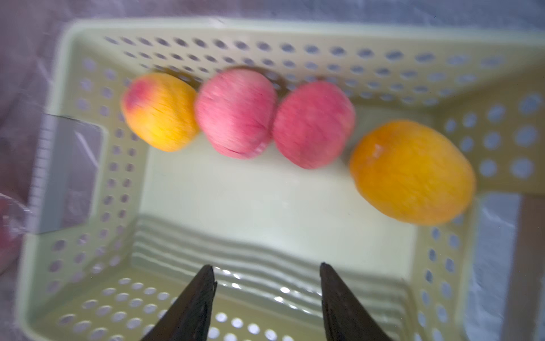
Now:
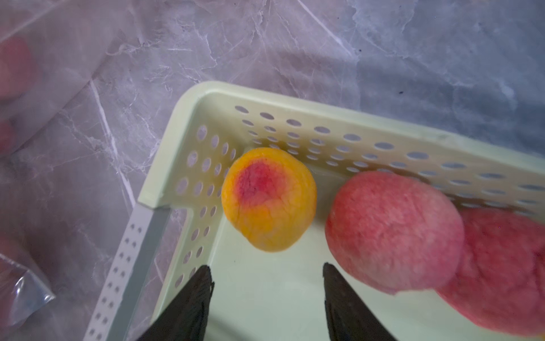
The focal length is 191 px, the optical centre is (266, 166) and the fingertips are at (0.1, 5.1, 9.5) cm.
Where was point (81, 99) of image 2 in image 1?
[33, 77]
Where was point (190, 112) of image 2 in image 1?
[68, 46]
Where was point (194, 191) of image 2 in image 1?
[100, 112]
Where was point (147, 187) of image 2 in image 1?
[49, 103]
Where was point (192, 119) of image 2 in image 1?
[72, 52]
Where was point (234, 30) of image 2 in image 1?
out of view
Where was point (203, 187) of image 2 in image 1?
[111, 111]
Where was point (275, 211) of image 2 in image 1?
[146, 108]
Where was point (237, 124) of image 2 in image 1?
[124, 58]
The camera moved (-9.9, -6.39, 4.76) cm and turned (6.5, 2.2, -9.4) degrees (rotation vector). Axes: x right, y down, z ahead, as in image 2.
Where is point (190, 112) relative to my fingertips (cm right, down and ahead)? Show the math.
Same point in image 1: (68, 46)
Lens distortion: small
Corrected for the turn = (68, 46) rotated by (-6.5, -2.2, 9.4) degrees = (87, 41)
Shift in x = 87 − 190 = -103 px
Pixels from centre = 87 − 266 = -179 px
Depth = (focal length × move right − pixels from centre × move ahead) ÷ shift = (191 × (-9.9) − (-179) × 4.76) ÷ (-103) = (-1890.9 − (-852.04)) ÷ (-103) = -1038.86 ÷ (-103) = 10.1 cm
Right of the camera ≈ -4.0 cm
Down from the camera ≈ -2.7 cm
From the fingertips = (right, down, depth) − fingertips = (-4.0, -2.7, 10.1) − (0.1, 5.1, 9.5) = (-4.1, -7.8, 0.6) cm
Between the fingers? no
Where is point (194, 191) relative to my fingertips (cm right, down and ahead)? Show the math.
Same point in image 1: (100, 112)
Lens distortion: small
Corrected for the turn = (100, 112) rotated by (-6.5, -2.2, 9.4) degrees = (102, 107)
Shift in x = 102 − 194 = -92 px
Pixels from centre = 102 − 266 = -164 px
Depth = (focal length × move right − pixels from centre × move ahead) ÷ shift = (191 × (-9.9) − (-164) × 4.76) ÷ (-92) = (-1890.9 − (-780.64)) ÷ (-92) = -1110.26 ÷ (-92) = 12.1 cm
Right of the camera = (x − centre x) × depth ÷ focal length = (194 − 266) × 12.1 ÷ 191 = -4.6 cm
Down from the camera = (y − centre y) × depth ÷ focal length = (191 − 166) × 12.1 ÷ 191 = 1.6 cm
From the fingertips = (right, down, depth) − fingertips = (-4.6, 1.6, 12.1) − (0.1, 5.1, 9.5) = (-4.7, -3.5, 2.6) cm
Between the fingers? no
